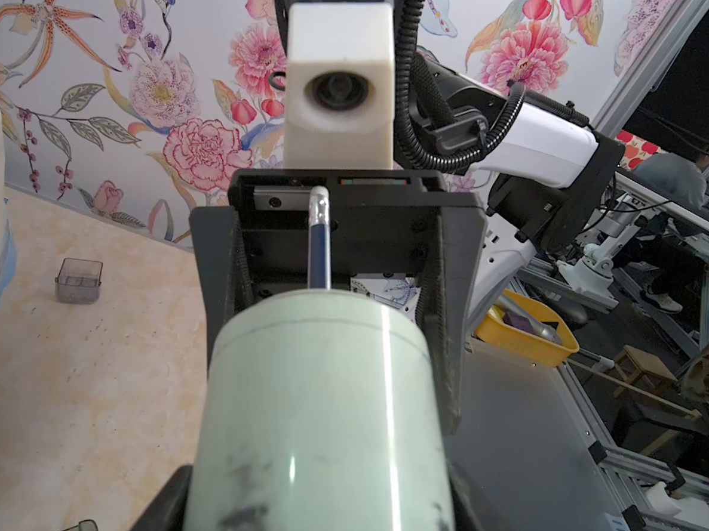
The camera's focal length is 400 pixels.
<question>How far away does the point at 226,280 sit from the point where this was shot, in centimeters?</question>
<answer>14.6 cm</answer>
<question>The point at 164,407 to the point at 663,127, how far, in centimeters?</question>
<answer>90.9 cm</answer>
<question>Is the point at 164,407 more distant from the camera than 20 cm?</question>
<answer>yes</answer>
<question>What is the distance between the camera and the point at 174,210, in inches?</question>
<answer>30.5 in</answer>
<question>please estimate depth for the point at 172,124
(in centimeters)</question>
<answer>69.2 cm</answer>
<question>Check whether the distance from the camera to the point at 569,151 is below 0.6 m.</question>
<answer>yes</answer>
